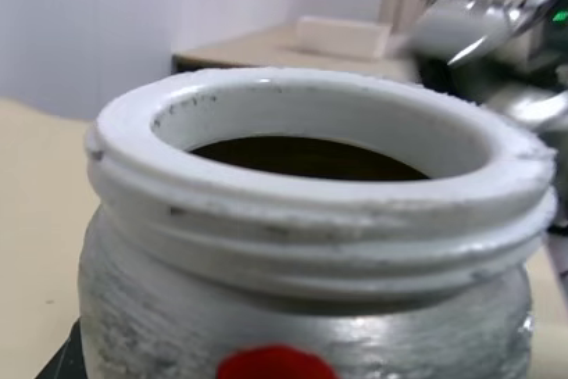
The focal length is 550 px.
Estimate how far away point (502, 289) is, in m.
0.057
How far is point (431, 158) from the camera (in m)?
0.064
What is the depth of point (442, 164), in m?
0.064
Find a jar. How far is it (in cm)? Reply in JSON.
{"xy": [213, 260], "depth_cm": 5.2}
